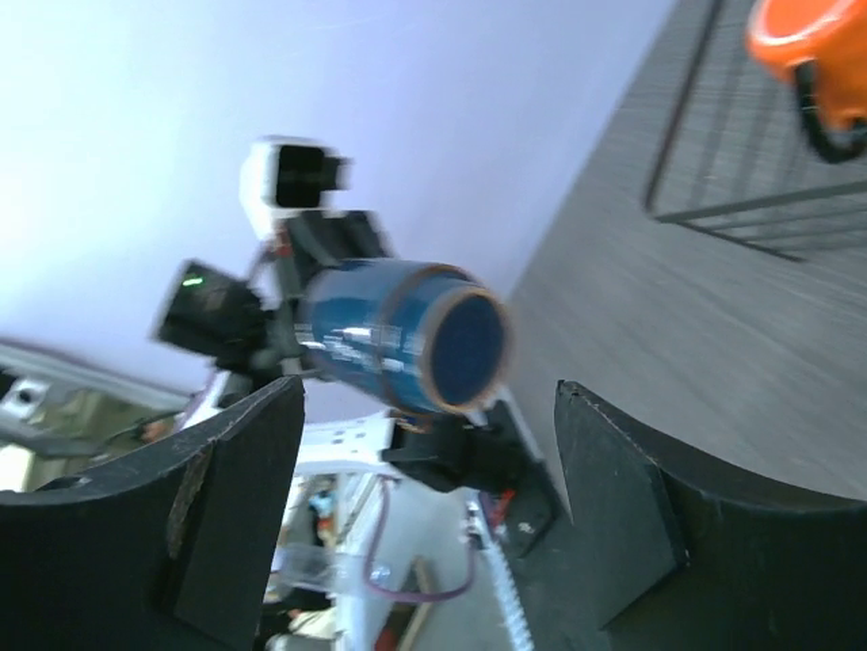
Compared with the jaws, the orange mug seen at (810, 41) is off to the right.
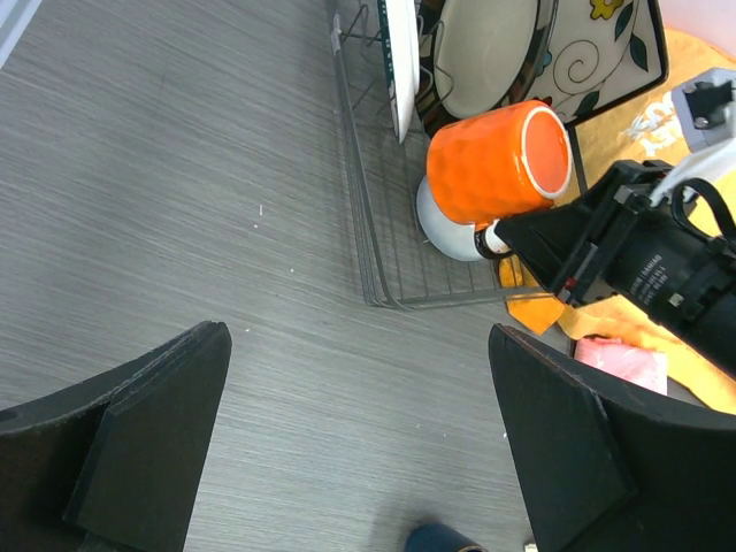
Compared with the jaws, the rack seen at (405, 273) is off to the right.
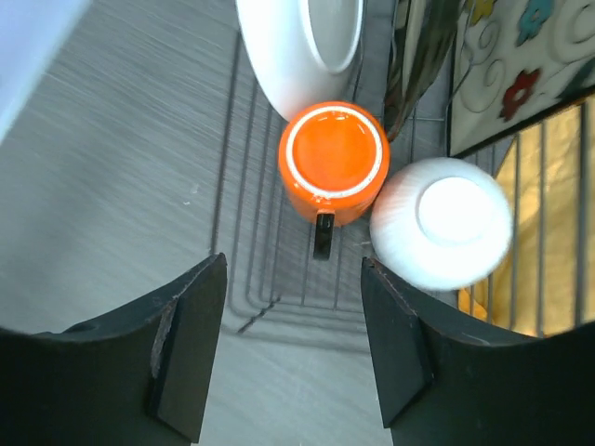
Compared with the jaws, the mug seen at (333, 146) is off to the right.
